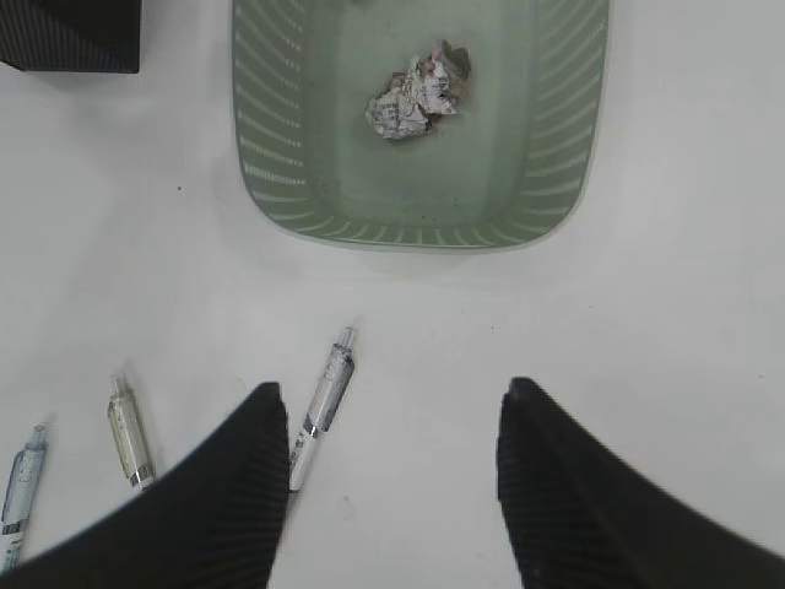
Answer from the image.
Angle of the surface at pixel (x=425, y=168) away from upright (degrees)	90°
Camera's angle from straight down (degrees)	4°
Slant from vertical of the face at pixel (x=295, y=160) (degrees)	11°
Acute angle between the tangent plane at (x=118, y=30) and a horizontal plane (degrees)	88°
